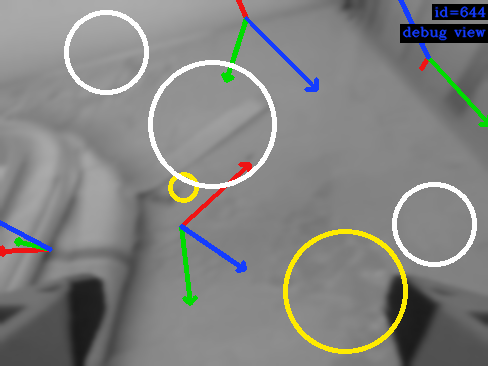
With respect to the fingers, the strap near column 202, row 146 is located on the left.
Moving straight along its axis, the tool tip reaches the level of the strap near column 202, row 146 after 0.258 m.
